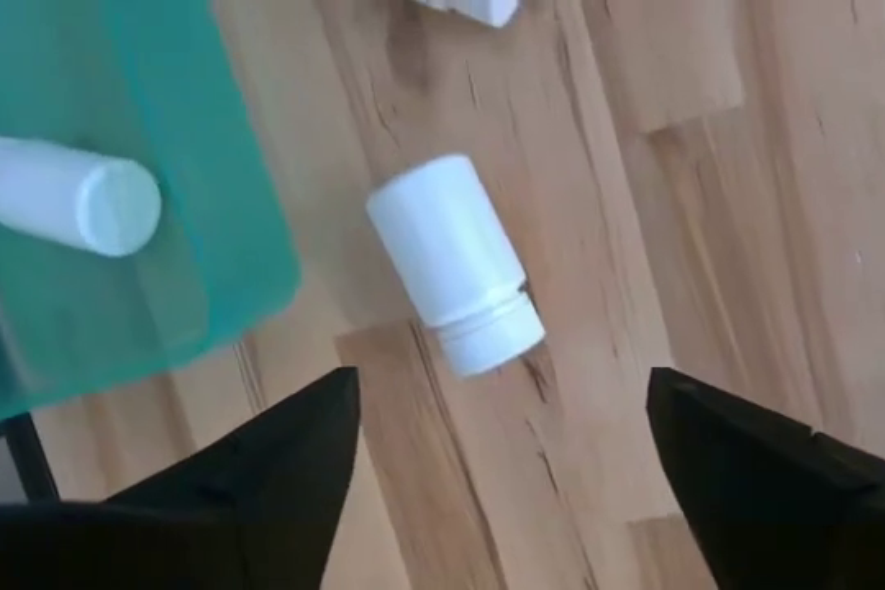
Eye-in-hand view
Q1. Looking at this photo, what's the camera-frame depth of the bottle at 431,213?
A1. Roughly 17.2 centimeters from the viewpoint.

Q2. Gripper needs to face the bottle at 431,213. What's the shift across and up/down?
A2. Move 2.0 centimeters to the left and 2.0 centimeters up.

